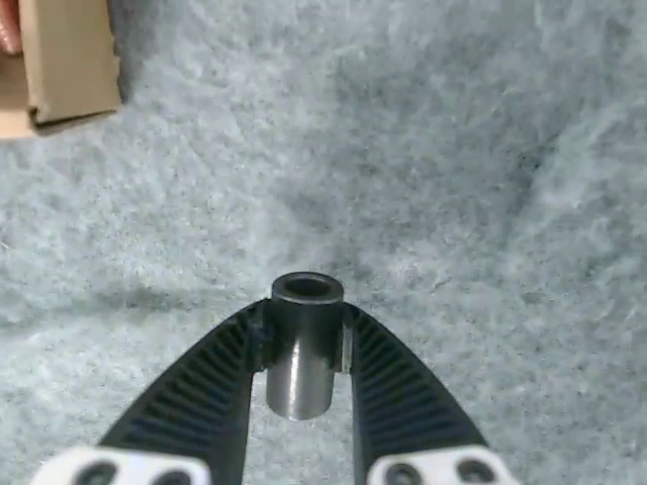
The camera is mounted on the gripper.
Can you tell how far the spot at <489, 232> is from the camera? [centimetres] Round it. The spot at <489, 232> sits 14 cm from the camera.
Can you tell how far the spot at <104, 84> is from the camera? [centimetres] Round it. The spot at <104, 84> sits 12 cm from the camera.
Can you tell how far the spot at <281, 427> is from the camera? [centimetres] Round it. The spot at <281, 427> sits 17 cm from the camera.
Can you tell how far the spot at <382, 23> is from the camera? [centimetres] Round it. The spot at <382, 23> sits 13 cm from the camera.
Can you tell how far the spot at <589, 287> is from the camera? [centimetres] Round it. The spot at <589, 287> sits 15 cm from the camera.
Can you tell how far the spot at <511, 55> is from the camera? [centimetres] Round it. The spot at <511, 55> sits 13 cm from the camera.
